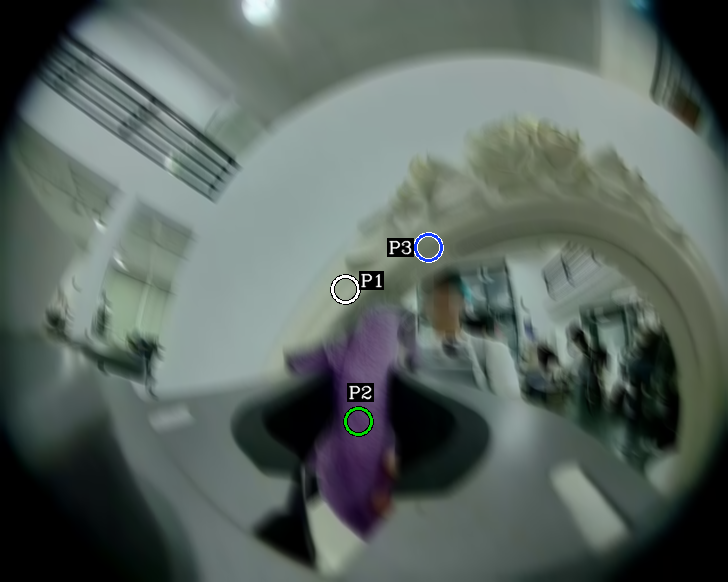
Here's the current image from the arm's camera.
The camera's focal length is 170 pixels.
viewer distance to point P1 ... 0.126 meters
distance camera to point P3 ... 0.114 meters
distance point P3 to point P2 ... 0.120 meters
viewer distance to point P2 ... 0.086 meters
